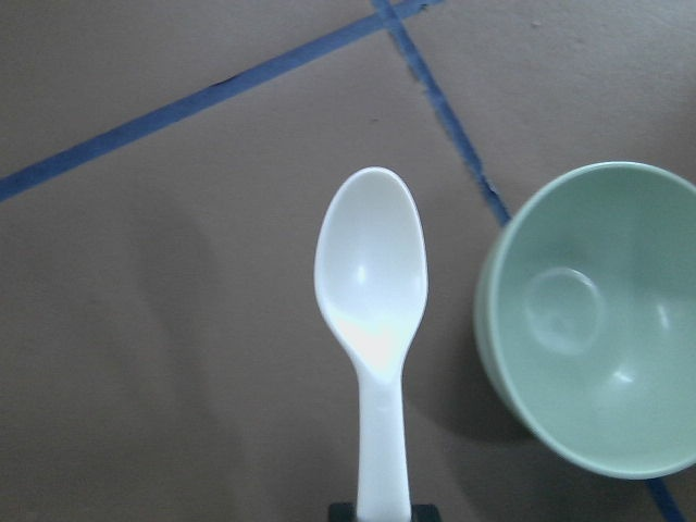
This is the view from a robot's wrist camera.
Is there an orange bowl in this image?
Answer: No.
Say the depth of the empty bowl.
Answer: 0.277 meters.
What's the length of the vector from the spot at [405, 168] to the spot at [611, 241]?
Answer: 0.116 meters.
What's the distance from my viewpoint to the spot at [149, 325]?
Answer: 0.245 meters.
